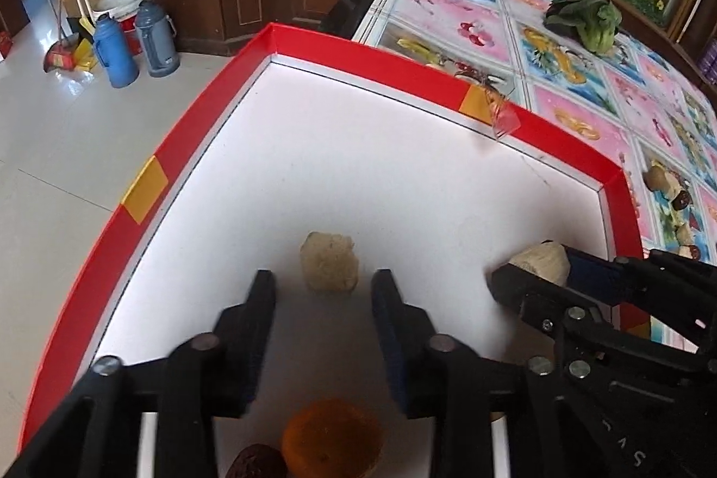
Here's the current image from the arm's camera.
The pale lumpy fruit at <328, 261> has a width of 2.2 centimeters.
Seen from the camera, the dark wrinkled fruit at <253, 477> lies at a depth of 7.7 centimeters.
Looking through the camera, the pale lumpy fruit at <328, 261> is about 12.2 centimeters away.
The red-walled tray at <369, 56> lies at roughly 18.1 centimeters from the camera.
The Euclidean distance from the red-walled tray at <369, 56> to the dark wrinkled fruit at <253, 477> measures 20.6 centimeters.
